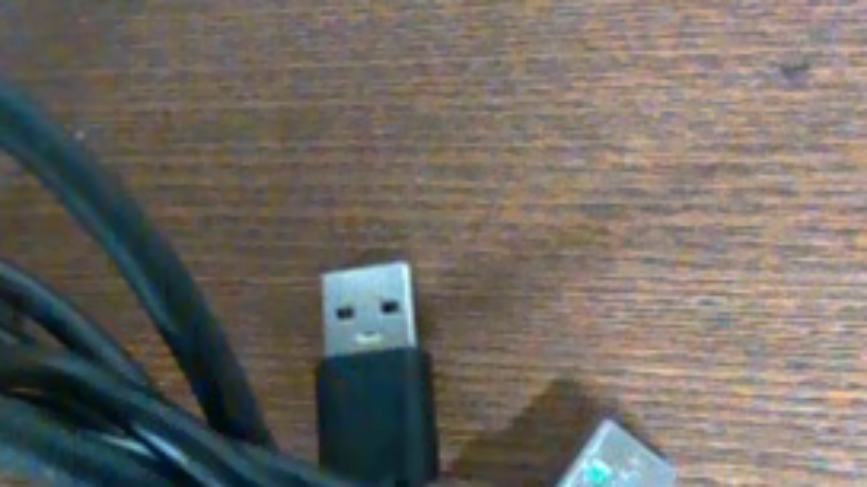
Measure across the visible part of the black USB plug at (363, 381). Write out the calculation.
Actual span: about 1.5 cm
Opposite edges: (317, 386), (428, 376)
Span in the image = sqrt((428 - 317)^2 + (386 - 376)^2) = 111 px
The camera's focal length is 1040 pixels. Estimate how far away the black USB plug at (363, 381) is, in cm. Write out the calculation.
Distance = focal length * actual span / span in the image = 1040 * 1.5 / 111 = 14.1 cm
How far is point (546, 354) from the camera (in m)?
0.14
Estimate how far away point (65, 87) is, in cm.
16.1
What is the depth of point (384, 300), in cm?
13.9
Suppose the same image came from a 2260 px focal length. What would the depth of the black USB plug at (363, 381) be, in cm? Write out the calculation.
Distance = focal length * actual span / span in the image = 2260 * 1.5 / 111 = 30.5 cm
